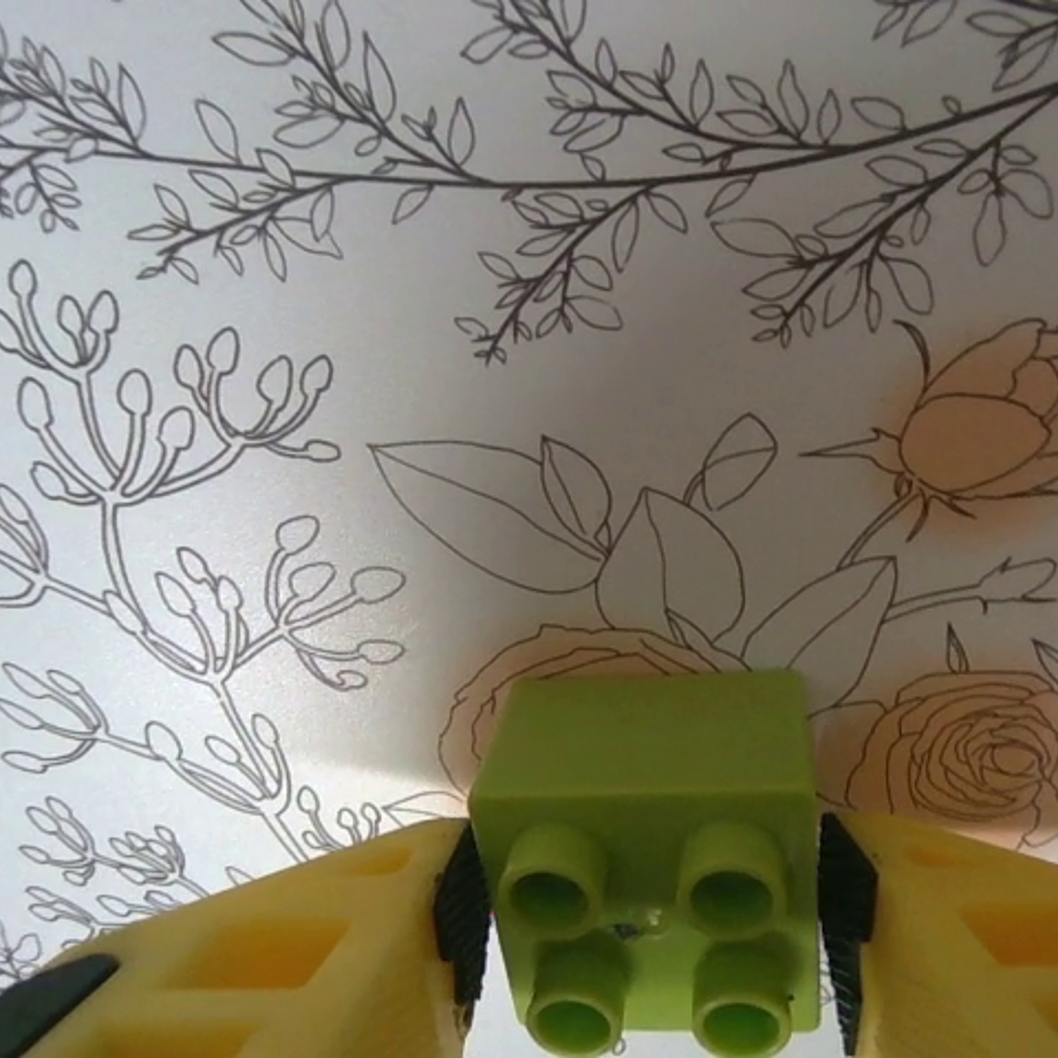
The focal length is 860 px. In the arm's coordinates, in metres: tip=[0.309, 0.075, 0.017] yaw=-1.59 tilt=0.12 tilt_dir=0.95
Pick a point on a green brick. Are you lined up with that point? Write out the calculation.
Green brick: pixel (622, 787)
Going straight down, the gripper lands at: (656, 856)
Offset right in the image ≈ -0.002 m
Offset up in the image ≈ 0.017 m
Image right, in the arm's axes = (cos(yaw), sin(yaw)) = (cos(-1.59), sin(-1.59)) = (-0.019, -1.000)
Image up, in the arm's axes = (-sin(yaw), cos(yaw)) = (1.000, -0.019)
Move = offset right · image right + offset up · image up = -0.002 · (-0.019, -1.000) + 0.017 · (1.000, -0.019) = (0.017, 0.002) m
Goal = tip + move = (0.309, 0.075) + (0.017, 0.002) = (0.326, 0.077) m
Length of the move = √(0.017² + 0.002²) = 0.017 m
Lined up (within 0.02 m)? 0.017 < 0.02, so yes
